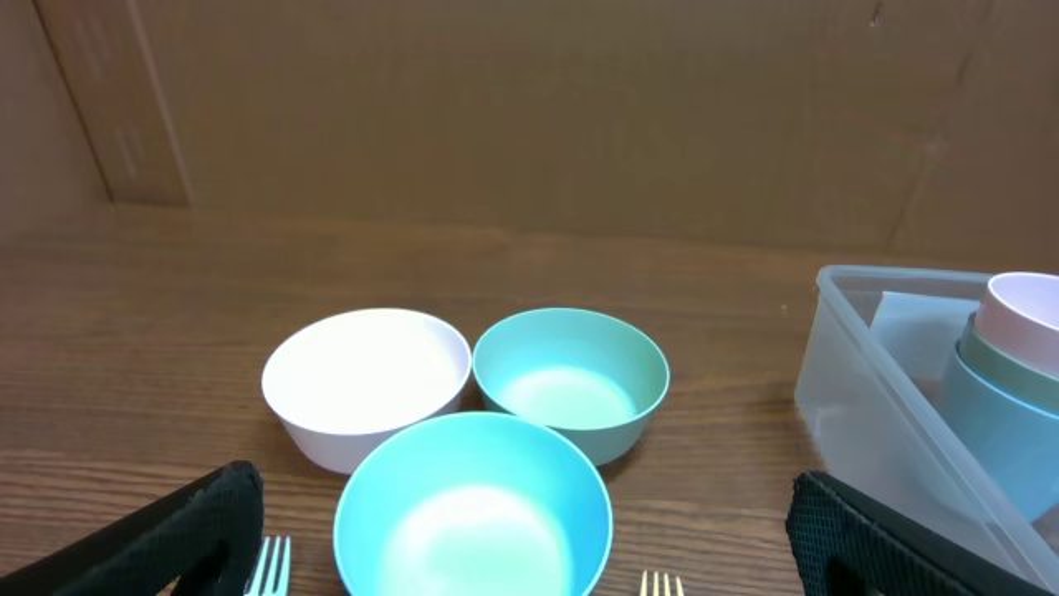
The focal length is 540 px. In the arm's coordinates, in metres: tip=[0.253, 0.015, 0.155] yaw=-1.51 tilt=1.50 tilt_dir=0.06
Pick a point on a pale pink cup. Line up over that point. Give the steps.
Pale pink cup: at (1016, 320)
Going straight down, the gripper lands: below the image
Gap right in the image: about 0.227 m
Gap up in the image: about 0.143 m
Image right, in the arm's axes = (cos(yaw), sin(yaw)) = (cos(-1.51), sin(-1.51)) = (0.061, -0.998)
Image up, in the arm's axes = (-sin(yaw), cos(yaw)) = (0.998, 0.061)
Move = gap right * image right + gap up * image up = 0.227 * (0.061, -0.998) + 0.143 * (0.998, 0.061) = (0.157, -0.218) m
New position = tip + move = (0.253, 0.015) + (0.157, -0.218) = (0.410, -0.203) m
Length of the move = sqrt(0.157^2 + (-0.218)^2) = 0.269 m
Lined up to begin with (within 0.02 m)? 0.269 >= 0.02, so no
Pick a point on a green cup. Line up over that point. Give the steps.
Green cup: at (571, 370)
Going straight down, the gripper lands: below the image
Gap right in the image: about 0.038 m
Gap up in the image: about 0.244 m
Image right, in the arm's axes = (cos(yaw), sin(yaw)) = (cos(-1.51), sin(-1.51)) = (0.061, -0.998)
Image up, in the arm's axes = (-sin(yaw), cos(yaw)) = (0.998, 0.061)
Move = gap right * image right + gap up * image up = 0.038 * (0.061, -0.998) + 0.244 * (0.998, 0.061) = (0.246, -0.023) m
New position = tip + move = (0.253, 0.015) + (0.246, -0.023) = (0.499, -0.008) m
Length of the move = sqrt(0.246^2 + (-0.023)^2) = 0.247 m
Lined up to begin with (within 0.02 m)? 0.247 >= 0.02, so no
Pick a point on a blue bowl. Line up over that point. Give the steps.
Blue bowl: at (472, 519)
Going straight down, the gripper lands: below the image
Gap right in the image: about -0.021 m
Gap up in the image: about 0.117 m
Image right, in the arm's axes = (cos(yaw), sin(yaw)) = (cos(-1.51), sin(-1.51)) = (0.061, -0.998)
Image up, in the arm's axes = (-sin(yaw), cos(yaw)) = (0.998, 0.061)
Move = gap right * image right + gap up * image up = -0.021 * (0.061, -0.998) + 0.117 * (0.998, 0.061) = (0.115, 0.028) m
New position = tip + move = (0.253, 0.015) + (0.115, 0.028) = (0.368, 0.043) m
Length of the move = sqrt(0.115^2 + 0.028^2) = 0.118 m
Lined up to begin with (within 0.02 m)? 0.118 >= 0.02, so no
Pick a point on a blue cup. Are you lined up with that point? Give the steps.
Blue cup: at (1005, 429)
Going straight down, the gripper lands: below the image
Gap right in the image: about 0.236 m
Gap up in the image: about 0.128 m
Image right, in the arm's axes = (cos(yaw), sin(yaw)) = (cos(-1.51), sin(-1.51)) = (0.061, -0.998)
Image up, in the arm's axes = (-sin(yaw), cos(yaw)) = (0.998, 0.061)
Move = gap right * image right + gap up * image up = 0.236 * (0.061, -0.998) + 0.128 * (0.998, 0.061) = (0.142, -0.228) m
New position = tip + move = (0.253, 0.015) + (0.142, -0.228) = (0.395, -0.213) m
Length of the move = sqrt(0.142^2 + (-0.228)^2) = 0.269 m
Lined up (within 0.02 m)? 0.269 >= 0.02, so no
